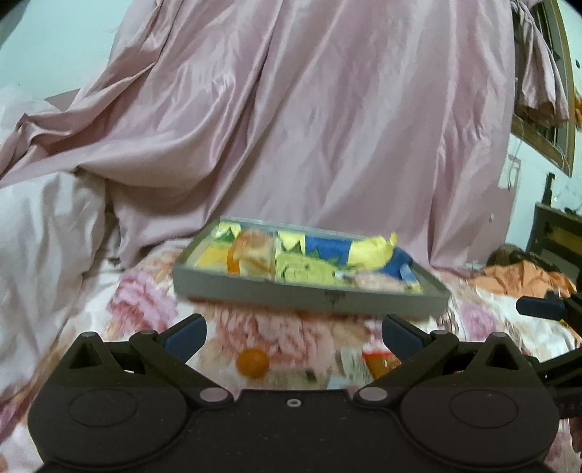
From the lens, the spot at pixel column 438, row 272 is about 19.4 inches away.
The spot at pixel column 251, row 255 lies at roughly 11.9 inches from the camera.
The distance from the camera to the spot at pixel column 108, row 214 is 14.3 inches.
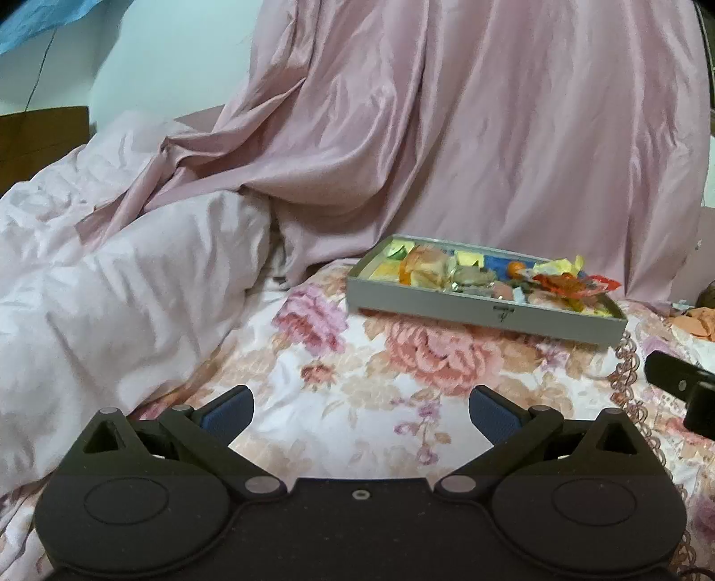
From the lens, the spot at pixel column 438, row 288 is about 14.8 inches away.
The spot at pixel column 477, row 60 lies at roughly 21.1 inches from the camera.
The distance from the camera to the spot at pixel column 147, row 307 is 10.7 inches.
